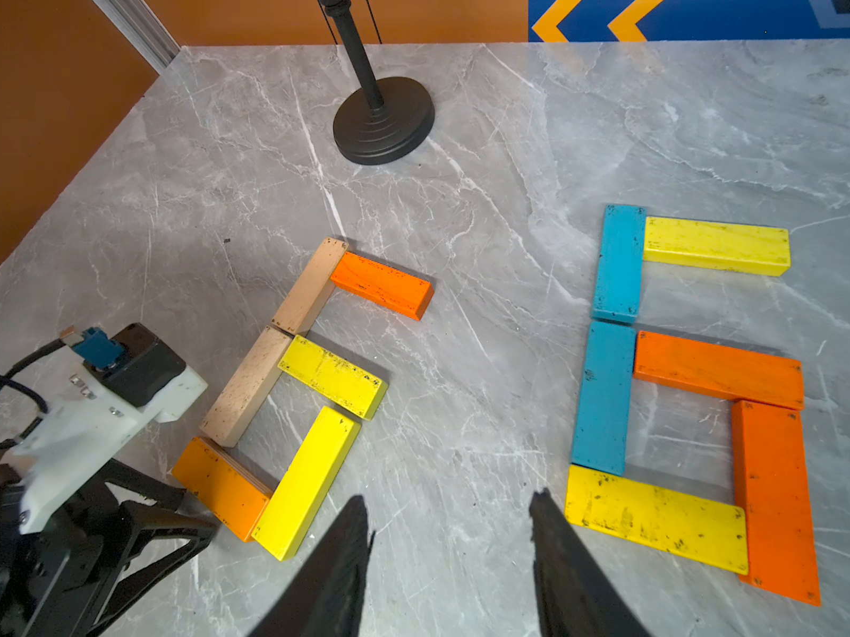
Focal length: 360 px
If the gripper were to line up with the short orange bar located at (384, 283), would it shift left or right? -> left
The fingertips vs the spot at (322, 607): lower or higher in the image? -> higher
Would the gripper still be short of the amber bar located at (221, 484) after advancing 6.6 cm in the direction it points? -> yes
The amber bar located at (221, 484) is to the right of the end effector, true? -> no
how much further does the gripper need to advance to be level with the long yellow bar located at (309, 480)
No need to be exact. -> 11 cm
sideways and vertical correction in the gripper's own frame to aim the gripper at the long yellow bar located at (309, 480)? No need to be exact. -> 10 cm to the left; 12 cm down
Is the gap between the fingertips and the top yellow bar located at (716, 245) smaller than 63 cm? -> yes
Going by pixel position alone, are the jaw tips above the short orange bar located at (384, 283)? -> no
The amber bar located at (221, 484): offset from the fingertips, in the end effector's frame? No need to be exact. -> 17 cm to the left; 14 cm down; 12 cm forward
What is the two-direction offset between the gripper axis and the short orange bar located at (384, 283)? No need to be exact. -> 6 cm to the left; 3 cm down
